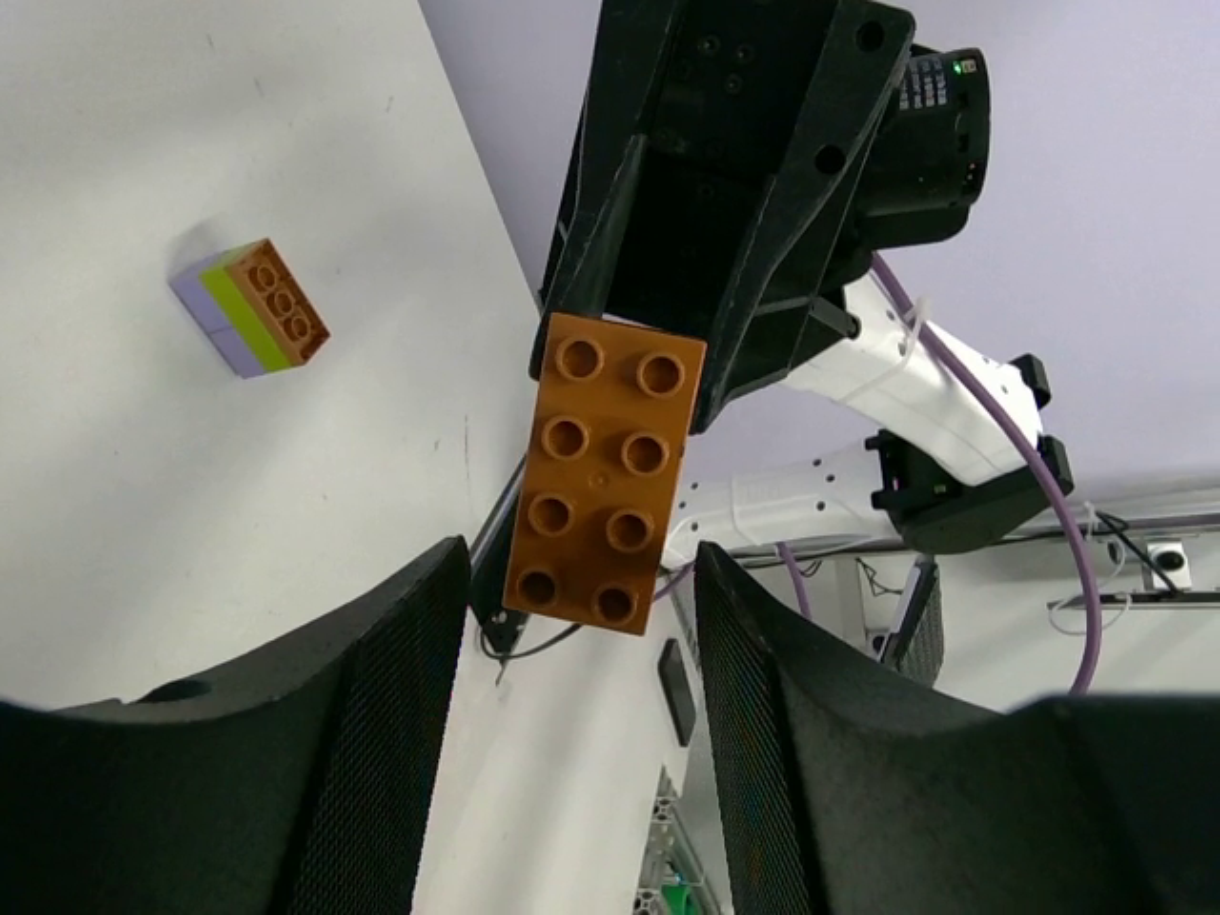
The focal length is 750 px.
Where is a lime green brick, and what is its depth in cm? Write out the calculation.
Pixel: (218, 284)
Opposite edges: (210, 268), (278, 370)
Size in pixels = √((278 - 210)² + (370 - 268)²) = 123 px
Physical size ≈ 6.3 cm
Depth = focal length · physical size / size in pixels = 750 · 6.3 / 123 = 38.4 cm
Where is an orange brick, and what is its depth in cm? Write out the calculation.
Pixel: (620, 382)
Opposite edges: (570, 621), (629, 327)
Size in pixels = √((629 - 570)² + (621 - 327)²) = 300 px
Physical size ≈ 5.8 cm
Depth = focal length · physical size / size in pixels = 750 · 5.8 / 300 = 14.5 cm
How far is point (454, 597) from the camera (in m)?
0.14
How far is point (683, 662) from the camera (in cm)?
114.4
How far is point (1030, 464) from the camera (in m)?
0.43
